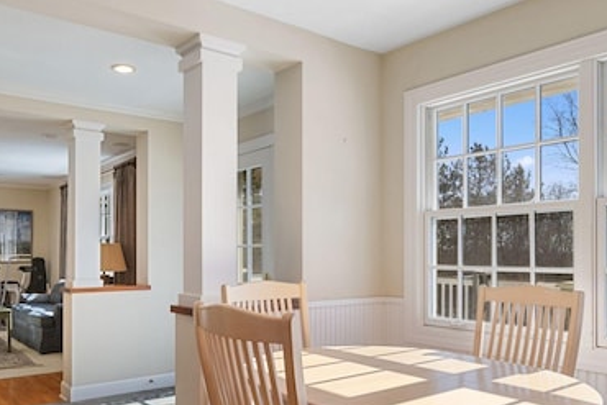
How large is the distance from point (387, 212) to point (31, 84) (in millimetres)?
2753

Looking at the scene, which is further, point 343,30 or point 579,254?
point 343,30

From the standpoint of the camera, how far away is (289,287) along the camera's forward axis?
270 cm

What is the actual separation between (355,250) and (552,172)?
1.12m

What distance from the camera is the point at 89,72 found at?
12.5 ft

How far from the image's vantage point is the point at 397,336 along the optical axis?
10.7ft

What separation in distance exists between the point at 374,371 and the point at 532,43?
5.93ft

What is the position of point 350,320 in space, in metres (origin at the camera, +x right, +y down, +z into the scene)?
(0.27, 0.70, 3.20)

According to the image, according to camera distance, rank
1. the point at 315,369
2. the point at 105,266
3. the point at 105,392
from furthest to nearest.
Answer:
the point at 105,266 → the point at 105,392 → the point at 315,369

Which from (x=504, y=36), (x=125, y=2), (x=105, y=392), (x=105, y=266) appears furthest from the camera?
(x=105, y=266)

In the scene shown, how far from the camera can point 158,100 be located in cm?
450

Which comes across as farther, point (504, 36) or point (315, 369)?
point (504, 36)

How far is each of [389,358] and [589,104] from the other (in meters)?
1.45

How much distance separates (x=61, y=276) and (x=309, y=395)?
9201 mm

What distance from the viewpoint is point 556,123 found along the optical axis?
8.97 feet

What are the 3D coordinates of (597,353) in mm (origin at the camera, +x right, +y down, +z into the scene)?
(1276, 660, 2404)

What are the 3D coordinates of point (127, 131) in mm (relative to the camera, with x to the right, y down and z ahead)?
(-1565, -616, 4882)

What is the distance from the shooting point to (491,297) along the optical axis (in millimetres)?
2429

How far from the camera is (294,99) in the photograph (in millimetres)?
3131

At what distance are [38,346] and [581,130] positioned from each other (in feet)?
19.4

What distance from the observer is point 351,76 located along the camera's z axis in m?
3.34

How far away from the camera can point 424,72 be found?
3247 mm

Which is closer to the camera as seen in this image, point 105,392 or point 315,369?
point 315,369
